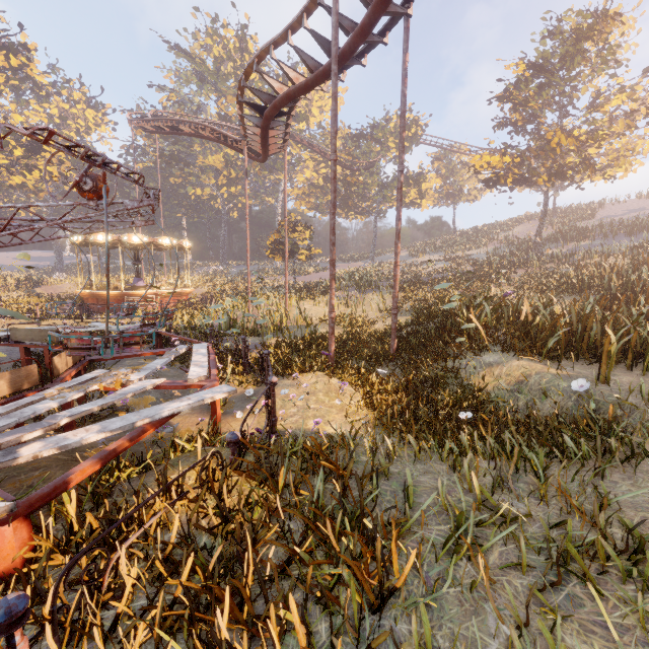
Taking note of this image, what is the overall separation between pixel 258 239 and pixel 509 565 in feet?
205

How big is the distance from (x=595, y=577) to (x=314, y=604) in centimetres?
182

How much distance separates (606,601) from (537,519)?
2.22 feet

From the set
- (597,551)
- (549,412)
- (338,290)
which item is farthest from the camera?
(338,290)

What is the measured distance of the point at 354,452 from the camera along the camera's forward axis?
368 cm

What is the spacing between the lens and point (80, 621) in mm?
2094

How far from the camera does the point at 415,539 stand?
2463 mm

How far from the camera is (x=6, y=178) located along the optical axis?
130 feet

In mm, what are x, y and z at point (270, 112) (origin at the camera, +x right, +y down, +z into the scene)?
(-2014, -7887, 12047)

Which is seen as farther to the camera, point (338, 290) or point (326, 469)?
point (338, 290)

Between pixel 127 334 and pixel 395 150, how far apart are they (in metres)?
48.3

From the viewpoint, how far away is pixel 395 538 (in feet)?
6.73

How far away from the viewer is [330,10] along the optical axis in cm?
822

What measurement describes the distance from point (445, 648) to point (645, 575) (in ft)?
4.23

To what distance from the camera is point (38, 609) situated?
233 cm

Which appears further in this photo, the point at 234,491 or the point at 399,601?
the point at 234,491

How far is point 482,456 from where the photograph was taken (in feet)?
12.3

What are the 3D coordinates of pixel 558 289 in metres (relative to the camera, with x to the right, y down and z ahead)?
(12.35, -1.85, 17.14)

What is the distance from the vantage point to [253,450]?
3.74 meters

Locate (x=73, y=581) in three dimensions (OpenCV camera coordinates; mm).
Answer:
(-1751, 1793, 2264)

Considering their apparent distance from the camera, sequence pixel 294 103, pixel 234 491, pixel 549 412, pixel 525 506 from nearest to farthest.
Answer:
pixel 525 506
pixel 234 491
pixel 549 412
pixel 294 103

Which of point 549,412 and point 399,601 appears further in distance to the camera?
point 549,412

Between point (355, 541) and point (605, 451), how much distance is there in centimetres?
304
